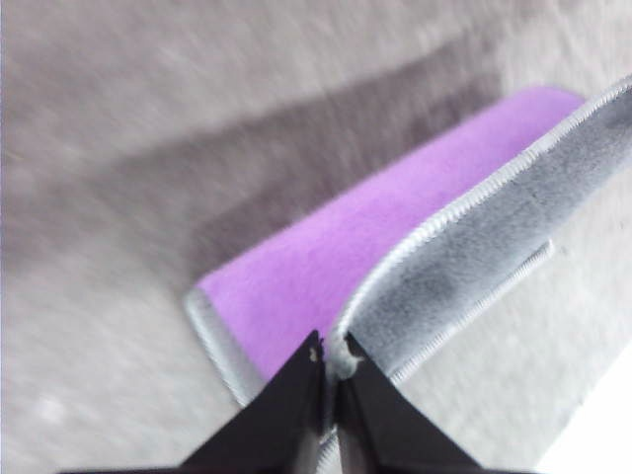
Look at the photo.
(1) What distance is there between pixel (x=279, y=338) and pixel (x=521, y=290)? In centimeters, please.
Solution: 23 centimeters
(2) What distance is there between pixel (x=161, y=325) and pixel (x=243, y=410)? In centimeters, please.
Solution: 12 centimeters
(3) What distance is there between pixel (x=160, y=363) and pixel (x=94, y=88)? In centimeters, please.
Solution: 11 centimeters
